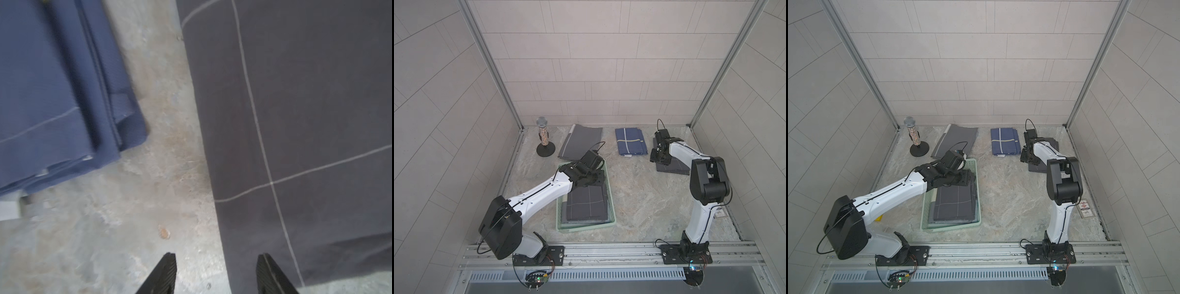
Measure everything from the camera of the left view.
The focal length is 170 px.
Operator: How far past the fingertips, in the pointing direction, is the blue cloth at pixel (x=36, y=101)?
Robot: about 5.9 centimeters
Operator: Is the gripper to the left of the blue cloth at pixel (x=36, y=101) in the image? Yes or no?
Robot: no
